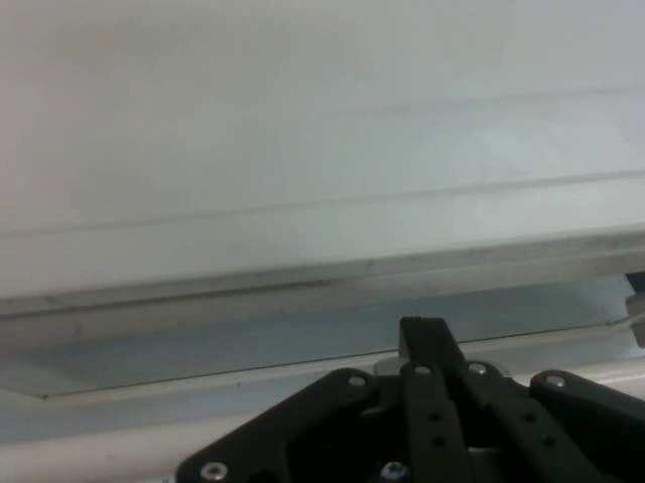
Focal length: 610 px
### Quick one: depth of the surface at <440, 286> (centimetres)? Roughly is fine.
22 centimetres.

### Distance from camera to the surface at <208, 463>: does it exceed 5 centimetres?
Yes.

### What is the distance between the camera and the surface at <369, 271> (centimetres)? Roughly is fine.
20 centimetres.

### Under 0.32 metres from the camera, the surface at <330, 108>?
Yes.

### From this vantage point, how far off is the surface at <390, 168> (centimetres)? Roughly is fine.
20 centimetres.

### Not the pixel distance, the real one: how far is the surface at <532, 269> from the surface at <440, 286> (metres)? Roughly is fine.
0.03 metres.

